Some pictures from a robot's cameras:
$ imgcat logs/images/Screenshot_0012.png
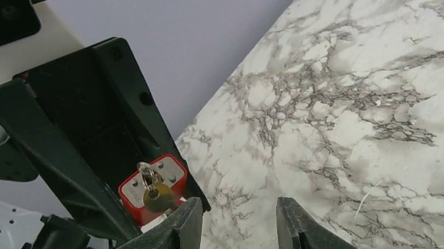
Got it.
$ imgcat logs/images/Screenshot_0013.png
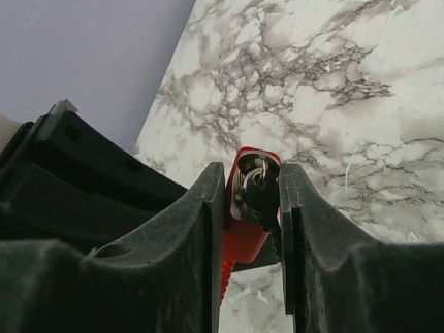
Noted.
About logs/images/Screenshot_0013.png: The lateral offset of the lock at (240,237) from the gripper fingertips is 0.6 centimeters to the left.
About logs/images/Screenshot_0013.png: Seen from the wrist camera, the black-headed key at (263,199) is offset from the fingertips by 0.3 centimeters to the right.
